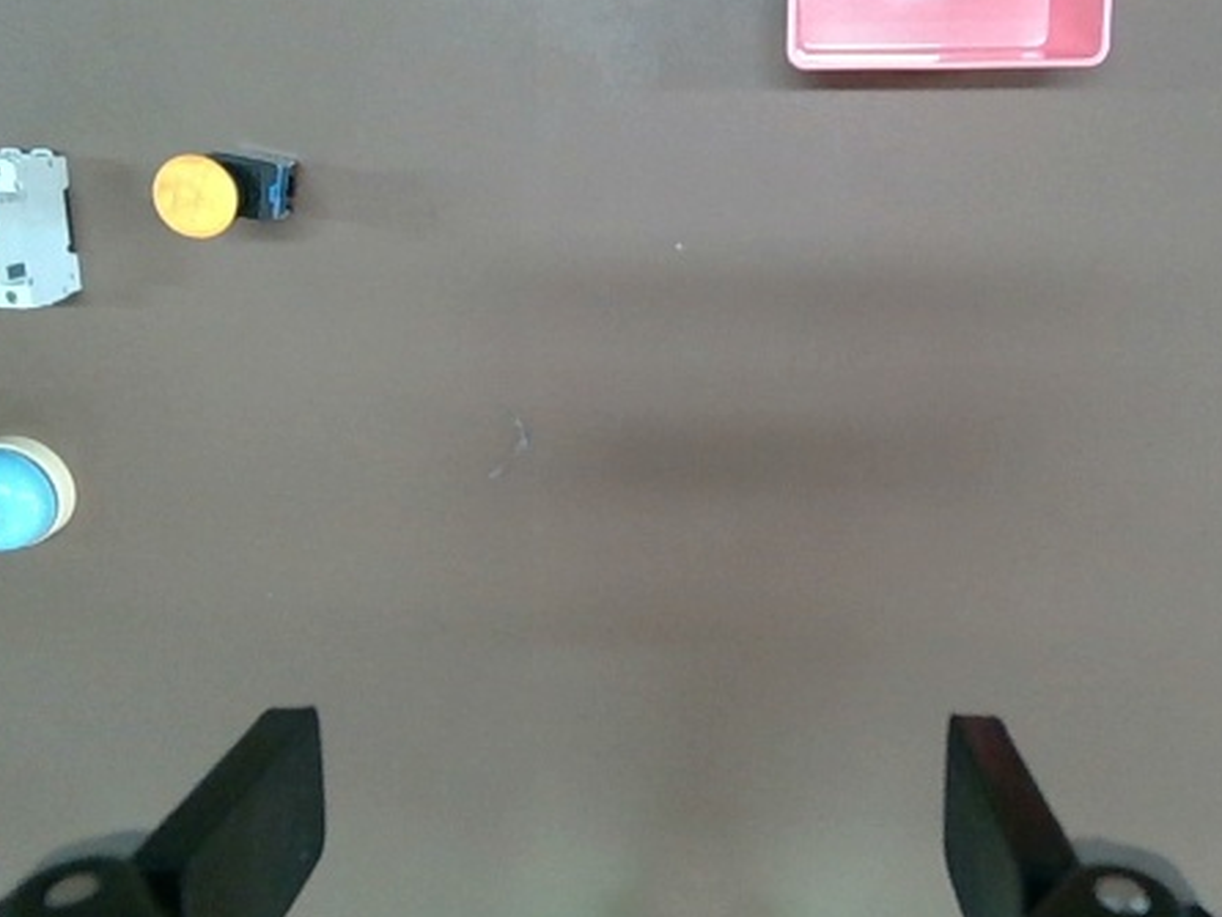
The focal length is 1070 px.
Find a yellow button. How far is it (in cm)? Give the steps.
Position in the image: (193, 188)
Endpoints: (164, 165), (226, 227)
Size in pixels = √((226 − 164)² + (227 − 165)²) = 88 px
Actual size ≈ 4.0 cm
Distance = focal length × actual size ÷ size in pixels = 1070 × 4.0 ÷ 88 = 48.6 cm
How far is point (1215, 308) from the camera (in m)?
0.575
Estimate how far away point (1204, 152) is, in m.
0.554
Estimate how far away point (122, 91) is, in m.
0.558
